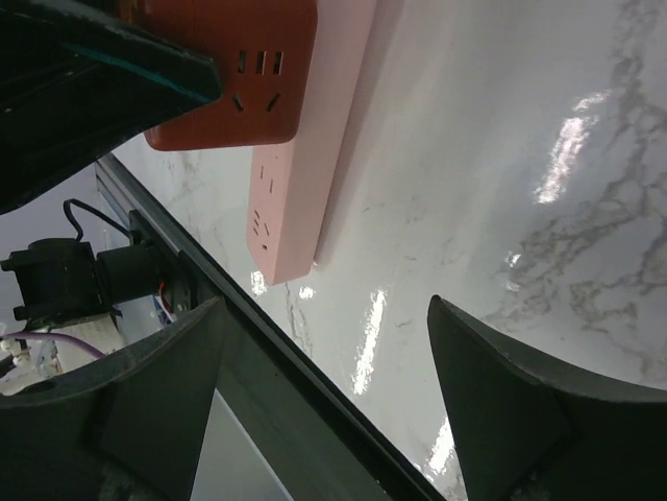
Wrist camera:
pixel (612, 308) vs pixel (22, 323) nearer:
pixel (612, 308)
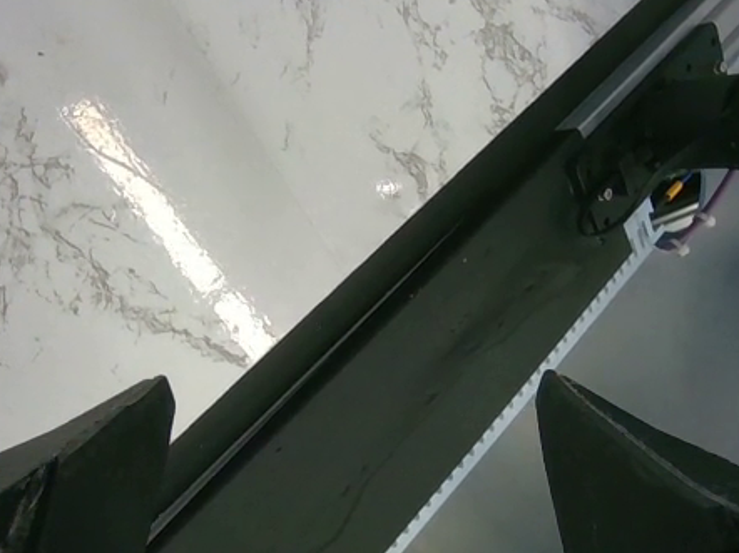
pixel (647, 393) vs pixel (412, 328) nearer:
pixel (412, 328)
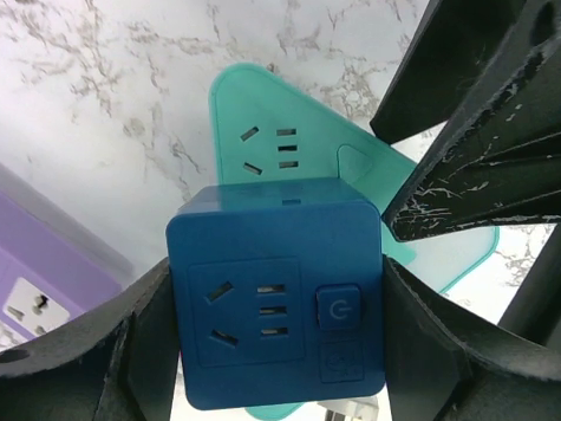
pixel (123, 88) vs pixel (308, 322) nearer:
pixel (308, 322)
